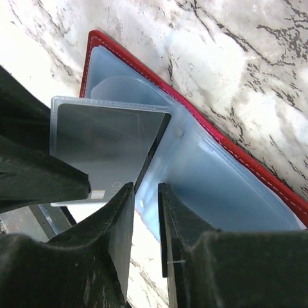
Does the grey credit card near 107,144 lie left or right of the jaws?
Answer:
It's left for the grey credit card near 107,144.
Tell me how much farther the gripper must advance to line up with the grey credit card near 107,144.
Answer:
Close to 0.007 m.
